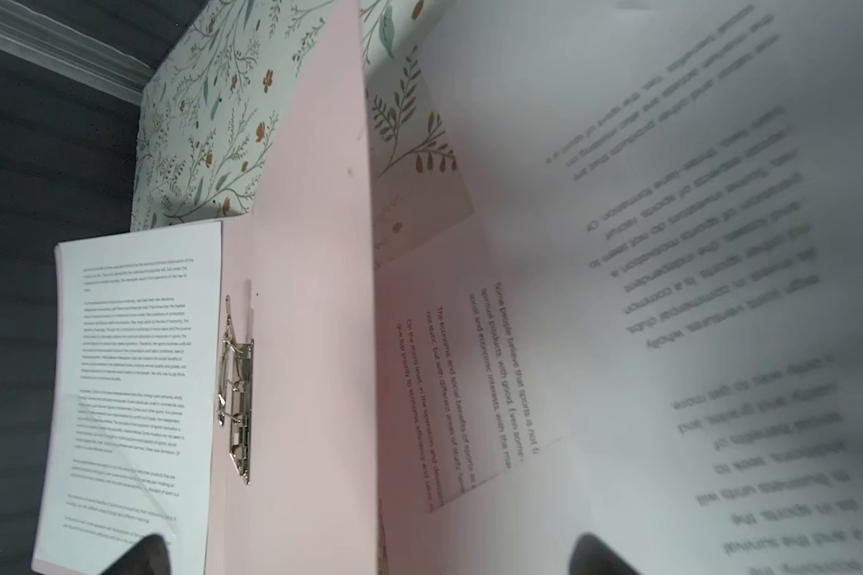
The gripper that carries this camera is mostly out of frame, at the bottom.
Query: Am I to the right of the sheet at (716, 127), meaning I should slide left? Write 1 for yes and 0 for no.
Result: 0
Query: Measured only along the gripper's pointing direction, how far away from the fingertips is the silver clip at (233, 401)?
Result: approximately 18.0 cm
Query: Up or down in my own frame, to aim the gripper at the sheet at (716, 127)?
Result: up
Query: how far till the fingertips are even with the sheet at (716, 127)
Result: approximately 7.9 cm
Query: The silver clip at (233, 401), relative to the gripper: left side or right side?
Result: left
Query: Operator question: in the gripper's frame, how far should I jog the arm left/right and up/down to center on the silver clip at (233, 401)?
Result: left by 9.4 cm, then down by 9.4 cm
